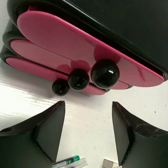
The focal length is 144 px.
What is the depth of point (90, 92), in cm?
28.7
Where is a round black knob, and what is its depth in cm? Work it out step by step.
Position in the image: (105, 73)
Edge pixels: (90, 74), (119, 74)
Size in pixels = 119 - 90 = 29 px
True size ~ 2.9 cm
Depth = focal length * true size / size in pixels = 144 * 2.9 / 29 = 14.4 cm
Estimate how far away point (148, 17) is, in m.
0.16
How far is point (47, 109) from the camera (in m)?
0.12
